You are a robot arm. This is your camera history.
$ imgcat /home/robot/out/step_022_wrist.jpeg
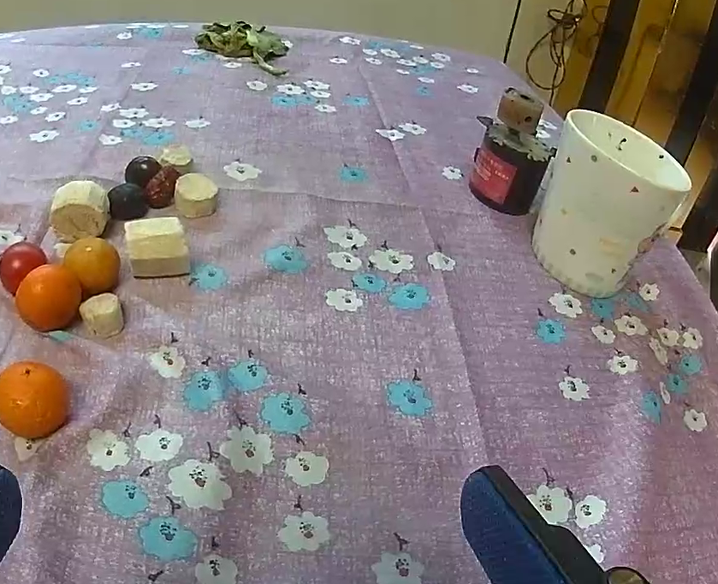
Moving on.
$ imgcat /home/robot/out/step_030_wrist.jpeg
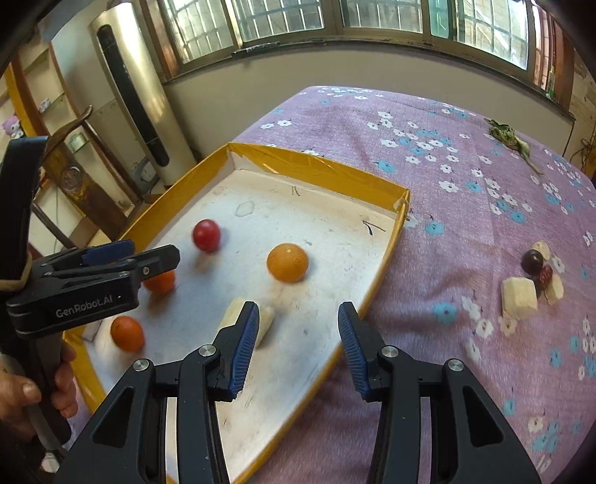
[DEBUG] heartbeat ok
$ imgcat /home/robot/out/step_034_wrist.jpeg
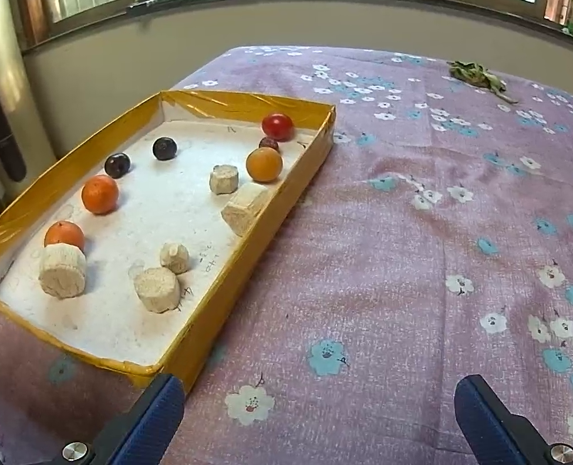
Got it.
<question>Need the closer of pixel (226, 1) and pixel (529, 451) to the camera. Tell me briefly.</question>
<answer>Pixel (529, 451), I think.</answer>
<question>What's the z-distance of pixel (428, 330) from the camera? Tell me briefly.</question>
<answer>Pixel (428, 330) sits about 200 mm away.</answer>
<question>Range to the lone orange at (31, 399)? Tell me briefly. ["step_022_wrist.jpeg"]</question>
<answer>Its depth is about 185 mm.</answer>
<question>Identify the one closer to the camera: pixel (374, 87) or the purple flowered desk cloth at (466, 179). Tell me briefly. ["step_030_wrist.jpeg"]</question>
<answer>I'd say the purple flowered desk cloth at (466, 179).</answer>
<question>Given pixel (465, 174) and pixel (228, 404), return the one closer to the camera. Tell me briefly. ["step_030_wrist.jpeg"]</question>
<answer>It's pixel (228, 404).</answer>
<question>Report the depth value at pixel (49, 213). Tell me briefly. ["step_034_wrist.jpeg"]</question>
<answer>300 mm or so.</answer>
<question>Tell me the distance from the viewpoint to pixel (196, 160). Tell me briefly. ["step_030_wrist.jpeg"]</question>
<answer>The depth is 1933 mm.</answer>
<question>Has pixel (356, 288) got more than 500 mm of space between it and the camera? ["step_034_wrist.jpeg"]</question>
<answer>No.</answer>
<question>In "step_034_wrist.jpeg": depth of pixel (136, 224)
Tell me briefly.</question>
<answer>I'd estimate 287 mm.</answer>
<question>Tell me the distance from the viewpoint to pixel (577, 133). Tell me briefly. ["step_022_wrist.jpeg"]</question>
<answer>It's 308 mm away.</answer>
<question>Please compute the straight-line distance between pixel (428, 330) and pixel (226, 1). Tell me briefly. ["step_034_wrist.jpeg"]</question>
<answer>Somewhere around 1436 mm.</answer>
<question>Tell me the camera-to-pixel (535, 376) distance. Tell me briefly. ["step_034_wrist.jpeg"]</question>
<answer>Approximately 166 mm.</answer>
